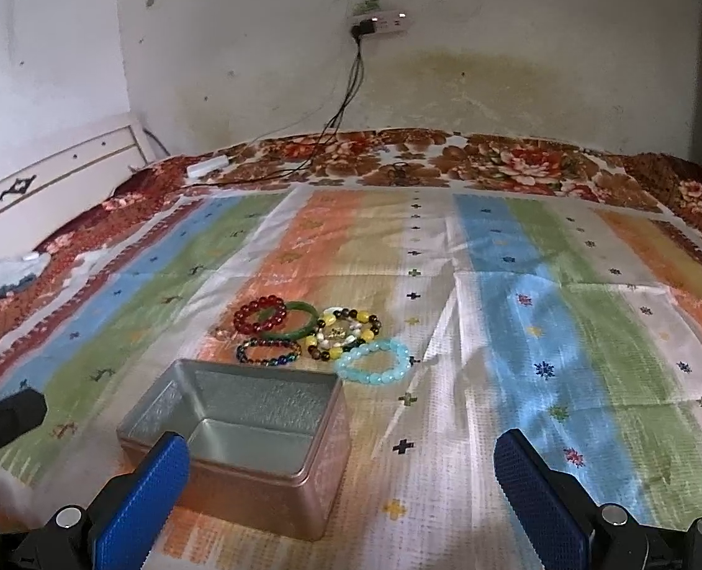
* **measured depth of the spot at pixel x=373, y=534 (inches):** 7.8
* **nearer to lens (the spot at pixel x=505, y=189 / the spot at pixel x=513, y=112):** spot at pixel x=505, y=189
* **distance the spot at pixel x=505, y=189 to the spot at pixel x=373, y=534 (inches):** 32.9
